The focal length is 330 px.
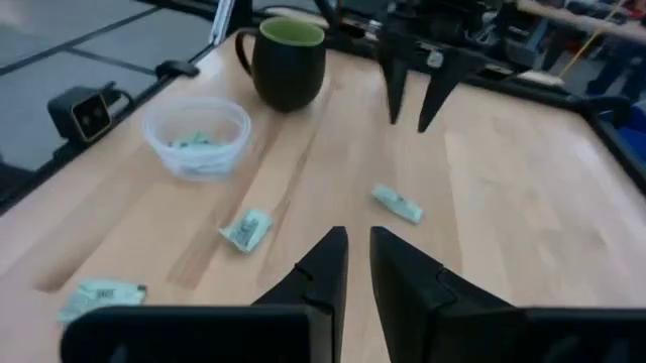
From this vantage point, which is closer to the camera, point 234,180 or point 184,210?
point 184,210

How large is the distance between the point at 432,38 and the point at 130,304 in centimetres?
33.4

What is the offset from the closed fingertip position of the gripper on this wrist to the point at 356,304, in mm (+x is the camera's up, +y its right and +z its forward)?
(-86, 18, 172)

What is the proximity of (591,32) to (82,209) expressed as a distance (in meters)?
2.435

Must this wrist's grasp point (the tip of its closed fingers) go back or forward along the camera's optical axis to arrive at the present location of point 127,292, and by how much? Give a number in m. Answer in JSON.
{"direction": "forward", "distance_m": 0.142}

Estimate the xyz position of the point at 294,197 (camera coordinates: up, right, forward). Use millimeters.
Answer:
(-15, -33, 358)

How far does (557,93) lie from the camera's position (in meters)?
0.665

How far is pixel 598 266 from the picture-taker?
0.360m

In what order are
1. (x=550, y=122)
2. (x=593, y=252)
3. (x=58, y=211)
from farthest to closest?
(x=550, y=122)
(x=593, y=252)
(x=58, y=211)

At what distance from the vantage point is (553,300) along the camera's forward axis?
1.040 ft

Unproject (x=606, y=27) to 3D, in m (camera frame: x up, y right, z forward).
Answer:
(0.851, 1.538, 1.765)

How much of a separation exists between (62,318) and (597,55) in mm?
5061

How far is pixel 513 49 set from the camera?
0.933 ft

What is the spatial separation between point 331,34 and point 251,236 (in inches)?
20.14

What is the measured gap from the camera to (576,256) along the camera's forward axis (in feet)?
1.200

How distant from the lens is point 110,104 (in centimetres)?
38.6

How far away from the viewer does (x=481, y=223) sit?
37.8cm

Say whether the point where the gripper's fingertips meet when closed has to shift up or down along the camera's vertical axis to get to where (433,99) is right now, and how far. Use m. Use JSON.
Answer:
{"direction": "up", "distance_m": 0.096}

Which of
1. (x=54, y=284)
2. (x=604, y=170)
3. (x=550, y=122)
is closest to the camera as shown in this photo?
(x=54, y=284)

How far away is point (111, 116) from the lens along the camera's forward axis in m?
0.391

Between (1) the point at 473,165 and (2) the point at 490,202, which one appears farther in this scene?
(1) the point at 473,165

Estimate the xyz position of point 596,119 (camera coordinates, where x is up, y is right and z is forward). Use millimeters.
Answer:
(122, 517, 613)

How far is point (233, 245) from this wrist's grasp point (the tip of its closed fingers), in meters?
0.218

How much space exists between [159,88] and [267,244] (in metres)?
0.311

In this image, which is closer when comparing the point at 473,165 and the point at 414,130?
the point at 473,165

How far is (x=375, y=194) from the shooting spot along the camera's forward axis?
1.241ft

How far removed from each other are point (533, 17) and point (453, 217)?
2.348 meters
